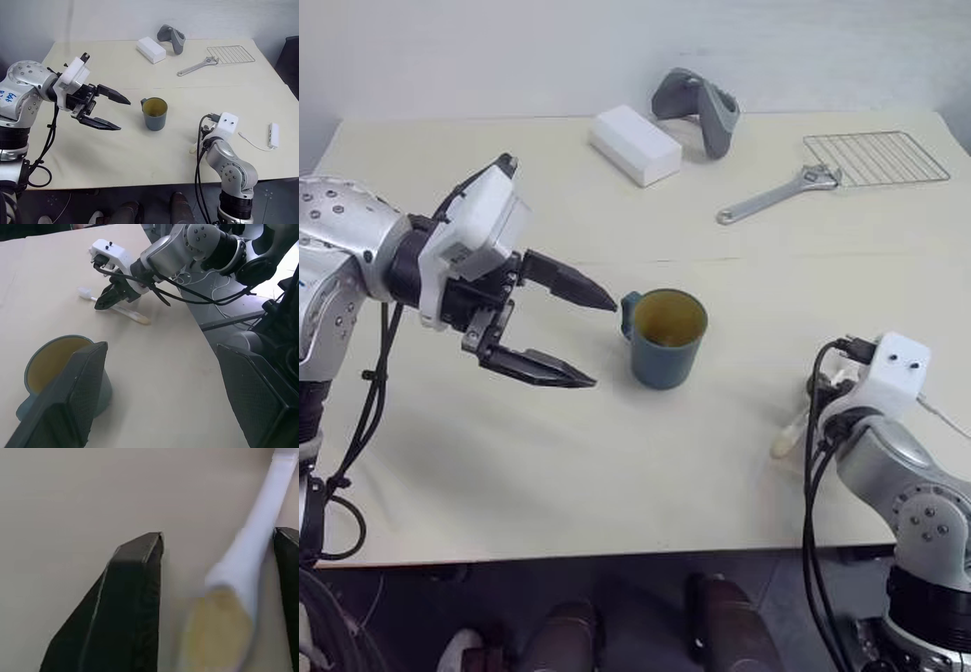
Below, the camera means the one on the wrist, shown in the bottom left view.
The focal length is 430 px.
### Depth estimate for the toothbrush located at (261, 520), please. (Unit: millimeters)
93 millimeters

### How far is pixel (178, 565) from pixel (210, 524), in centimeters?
1.3 centimeters

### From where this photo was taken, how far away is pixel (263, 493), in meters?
0.100 meters

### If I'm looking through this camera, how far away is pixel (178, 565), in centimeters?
10.3 centimeters

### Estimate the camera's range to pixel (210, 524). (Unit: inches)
4.2 inches

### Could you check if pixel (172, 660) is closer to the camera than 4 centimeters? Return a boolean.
false

